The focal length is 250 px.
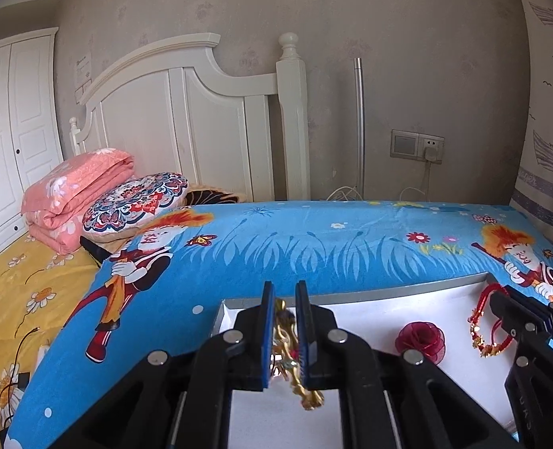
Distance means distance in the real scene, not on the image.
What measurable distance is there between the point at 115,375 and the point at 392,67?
889 millimetres

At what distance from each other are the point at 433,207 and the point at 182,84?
0.90 metres

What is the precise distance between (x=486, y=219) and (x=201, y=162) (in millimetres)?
918

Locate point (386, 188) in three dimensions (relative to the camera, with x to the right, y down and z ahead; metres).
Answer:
(0.357, -0.120, 0.743)

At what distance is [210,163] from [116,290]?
2.259 feet

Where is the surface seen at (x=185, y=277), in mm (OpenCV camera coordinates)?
(-116, 68, 295)

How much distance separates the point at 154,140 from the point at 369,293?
40.91 inches

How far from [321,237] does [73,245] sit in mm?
909

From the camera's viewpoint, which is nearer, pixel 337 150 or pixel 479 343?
pixel 479 343

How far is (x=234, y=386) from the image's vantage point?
0.194ft

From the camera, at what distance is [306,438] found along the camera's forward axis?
0.403ft

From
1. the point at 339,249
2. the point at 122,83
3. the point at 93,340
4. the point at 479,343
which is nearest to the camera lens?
the point at 479,343

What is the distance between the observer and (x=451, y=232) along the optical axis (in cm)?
33.1

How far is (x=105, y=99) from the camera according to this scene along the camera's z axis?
3.033 ft

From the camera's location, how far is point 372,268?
28.3 centimetres

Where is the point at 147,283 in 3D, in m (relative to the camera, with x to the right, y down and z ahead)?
(-0.172, 0.077, 0.289)

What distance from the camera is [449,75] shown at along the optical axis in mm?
501

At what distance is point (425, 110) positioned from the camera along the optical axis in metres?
0.59

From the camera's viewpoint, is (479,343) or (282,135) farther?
(282,135)

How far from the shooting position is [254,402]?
0.15 meters

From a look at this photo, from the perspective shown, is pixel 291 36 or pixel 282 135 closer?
pixel 291 36

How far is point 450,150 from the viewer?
1.995 ft

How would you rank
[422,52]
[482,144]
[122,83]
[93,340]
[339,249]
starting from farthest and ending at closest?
[122,83]
[482,144]
[422,52]
[339,249]
[93,340]
